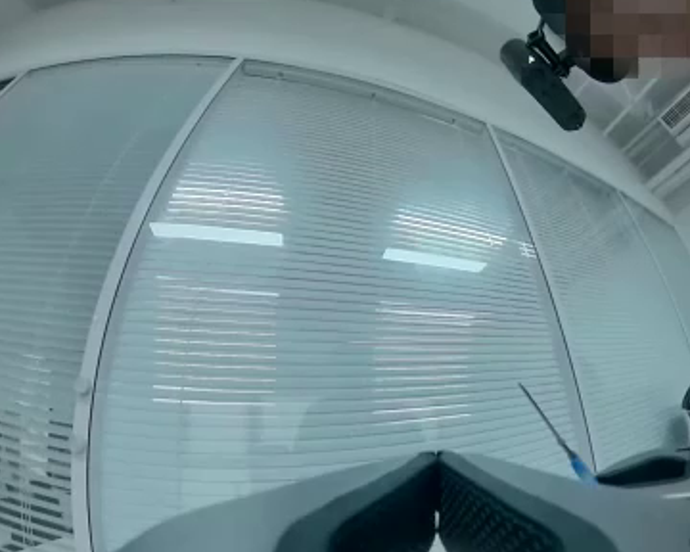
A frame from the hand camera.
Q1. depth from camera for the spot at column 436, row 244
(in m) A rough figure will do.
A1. Maybe 0.77 m.

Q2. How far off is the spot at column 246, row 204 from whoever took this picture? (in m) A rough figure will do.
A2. Looks like 0.72 m.

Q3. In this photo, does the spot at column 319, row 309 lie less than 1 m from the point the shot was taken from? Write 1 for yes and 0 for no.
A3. 1

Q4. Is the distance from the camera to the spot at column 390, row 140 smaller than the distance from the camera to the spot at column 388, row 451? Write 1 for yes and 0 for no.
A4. 0

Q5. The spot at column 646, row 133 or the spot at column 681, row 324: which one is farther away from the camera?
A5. It would be the spot at column 646, row 133.

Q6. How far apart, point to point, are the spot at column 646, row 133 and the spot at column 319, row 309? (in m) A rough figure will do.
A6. Close to 3.39 m.

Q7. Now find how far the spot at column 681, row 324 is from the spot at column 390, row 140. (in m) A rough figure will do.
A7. Around 1.79 m, point to point.

